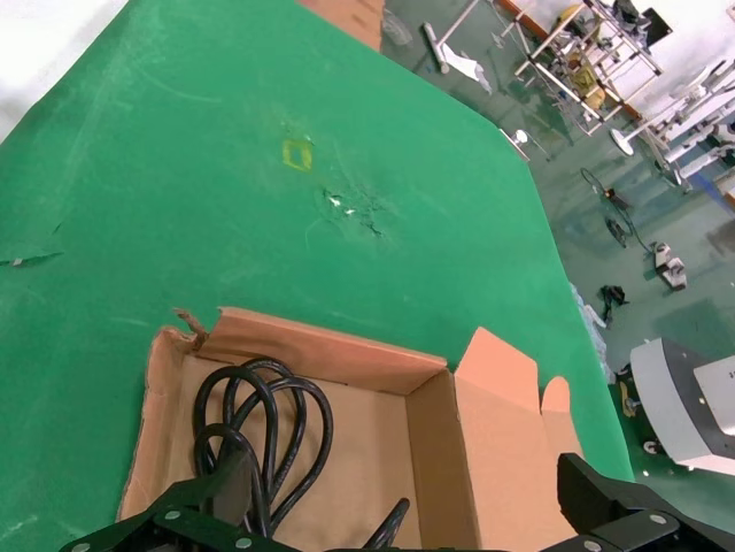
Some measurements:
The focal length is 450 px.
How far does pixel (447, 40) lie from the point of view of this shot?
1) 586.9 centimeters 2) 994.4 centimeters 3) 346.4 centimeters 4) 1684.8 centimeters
3) 346.4 centimeters
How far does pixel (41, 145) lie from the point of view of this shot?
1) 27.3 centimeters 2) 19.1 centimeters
1) 27.3 centimeters
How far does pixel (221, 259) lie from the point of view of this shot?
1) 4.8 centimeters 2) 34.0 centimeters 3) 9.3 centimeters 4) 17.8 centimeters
2) 34.0 centimeters
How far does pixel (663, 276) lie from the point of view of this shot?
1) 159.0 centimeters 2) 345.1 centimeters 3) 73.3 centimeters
2) 345.1 centimeters
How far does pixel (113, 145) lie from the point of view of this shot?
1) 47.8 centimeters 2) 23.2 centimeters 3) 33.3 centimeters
3) 33.3 centimeters
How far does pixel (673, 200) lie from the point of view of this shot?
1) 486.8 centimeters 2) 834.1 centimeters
1) 486.8 centimeters
